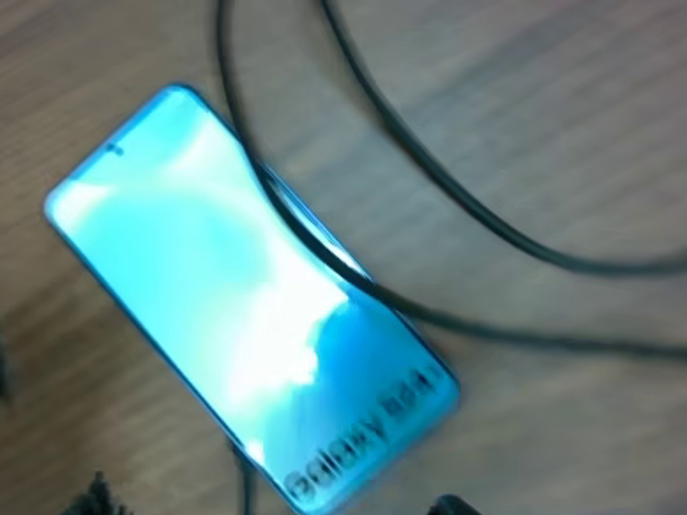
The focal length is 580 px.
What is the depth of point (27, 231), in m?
0.236
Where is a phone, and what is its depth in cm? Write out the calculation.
Pixel: (313, 371)
Opposite edges: (105, 145), (391, 460)
Size in the image = sqrt((391 - 105)^2 + (460 - 145)^2) = 425 px
Actual size: about 15.7 cm
Depth = focal length * actual size / size in the image = 580 * 15.7 / 425 = 21.4 cm
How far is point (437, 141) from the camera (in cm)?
20.9
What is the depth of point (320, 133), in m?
0.216
